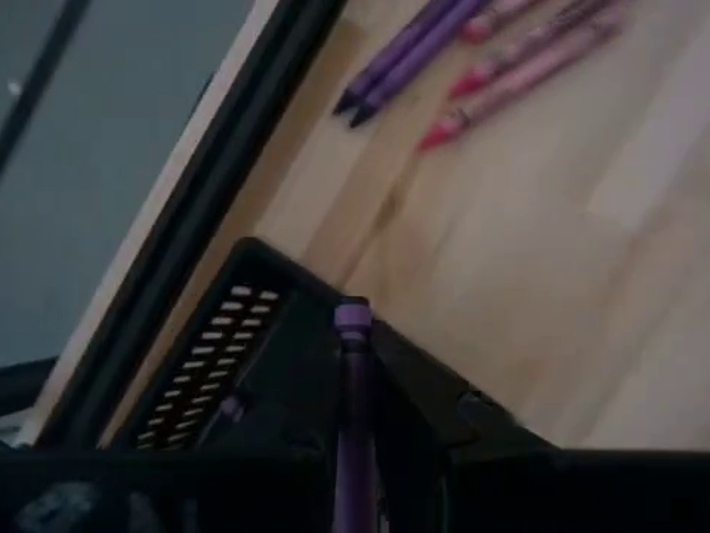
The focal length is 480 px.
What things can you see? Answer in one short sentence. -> I can see purple and pink crayons, a black basket with slots, and a wooden tabletop with a dark edge.
I want to know how far the spot at (379, 364) is from the camera. -> Approximately 0.088 m
I want to know how far the spot at (414, 259) is from the camera. -> Approximately 0.205 m
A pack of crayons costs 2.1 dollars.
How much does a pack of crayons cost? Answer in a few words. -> 2.1 dollars.
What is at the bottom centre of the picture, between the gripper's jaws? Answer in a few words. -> A purple crayon.
camera to the spot at (135, 353) distance pls -> Approximately 0.214 m
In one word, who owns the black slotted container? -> Unknown.
What's the depth to the purple crayon at (354, 388)? -> Approximately 0.090 m
